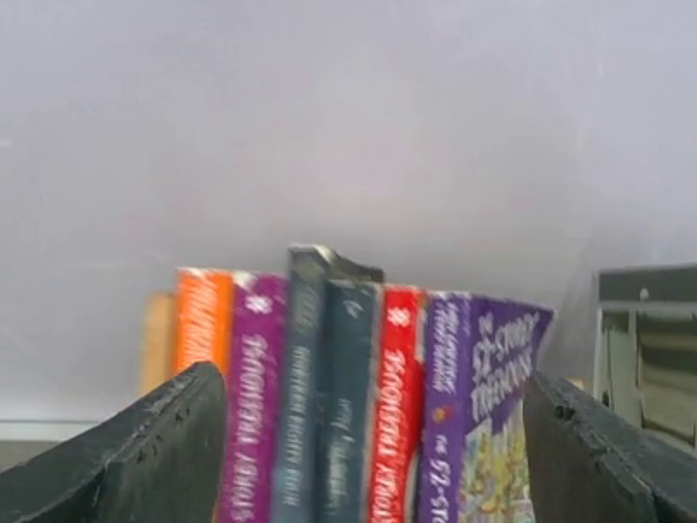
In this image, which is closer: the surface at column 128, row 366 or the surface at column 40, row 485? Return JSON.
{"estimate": "surface at column 40, row 485"}
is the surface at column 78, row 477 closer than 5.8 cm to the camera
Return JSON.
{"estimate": false}
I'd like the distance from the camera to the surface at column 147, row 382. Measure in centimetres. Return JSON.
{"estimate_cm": 31.1}
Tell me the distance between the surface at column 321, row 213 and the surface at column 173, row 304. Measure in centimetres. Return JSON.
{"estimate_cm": 15.2}
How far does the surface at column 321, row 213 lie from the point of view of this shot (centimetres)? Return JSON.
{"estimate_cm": 45.1}
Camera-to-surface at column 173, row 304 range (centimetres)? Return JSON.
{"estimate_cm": 31.9}
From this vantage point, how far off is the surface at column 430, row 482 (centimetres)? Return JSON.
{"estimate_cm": 33.2}
